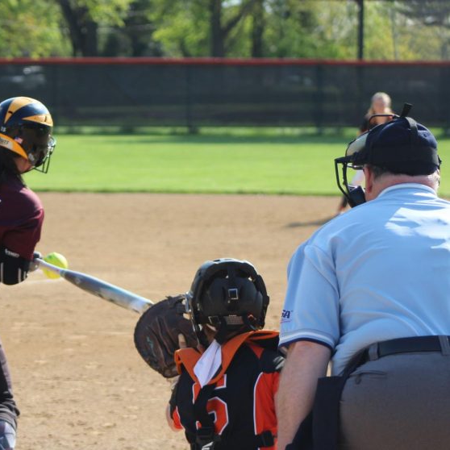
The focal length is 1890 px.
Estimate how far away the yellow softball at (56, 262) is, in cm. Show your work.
Opposite edges: (55, 252), (55, 279)
Real size ≈ 13.6 cm
Size in the image = 279 - 252 = 27 px
Distance from the camera = focal length · real size / size in the image = 1890 · 13.6 / 27 = 952.0 cm
